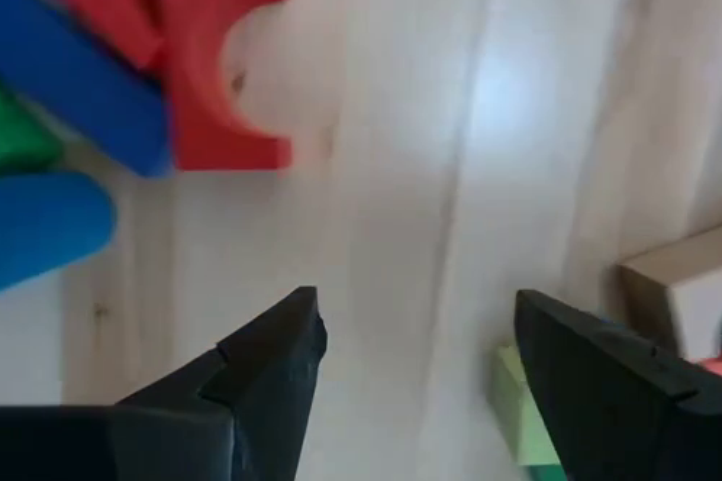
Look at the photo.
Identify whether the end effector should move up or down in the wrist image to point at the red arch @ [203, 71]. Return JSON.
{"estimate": "up"}
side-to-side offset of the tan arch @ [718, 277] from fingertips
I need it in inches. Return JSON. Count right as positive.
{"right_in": 3.7}
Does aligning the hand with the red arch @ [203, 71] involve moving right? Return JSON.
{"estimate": false}
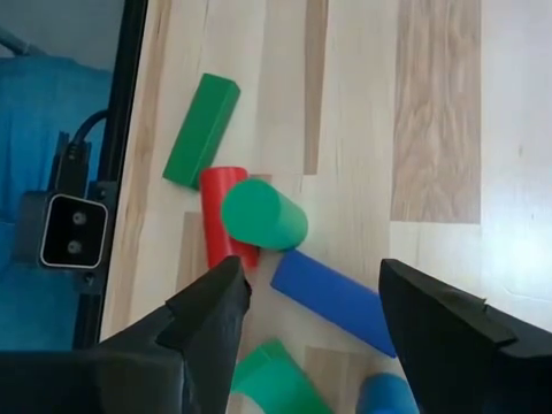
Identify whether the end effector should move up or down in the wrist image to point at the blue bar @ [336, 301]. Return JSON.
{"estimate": "down"}
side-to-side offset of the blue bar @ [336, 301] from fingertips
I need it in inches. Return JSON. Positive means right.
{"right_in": 0.8}
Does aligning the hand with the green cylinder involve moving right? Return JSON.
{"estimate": false}
